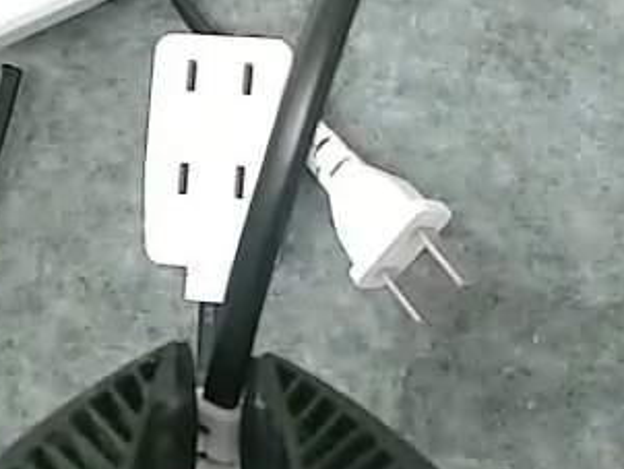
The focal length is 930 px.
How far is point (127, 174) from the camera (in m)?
0.220
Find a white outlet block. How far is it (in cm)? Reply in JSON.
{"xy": [217, 83], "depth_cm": 19.8}
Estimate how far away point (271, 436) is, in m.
0.119
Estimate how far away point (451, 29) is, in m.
0.224
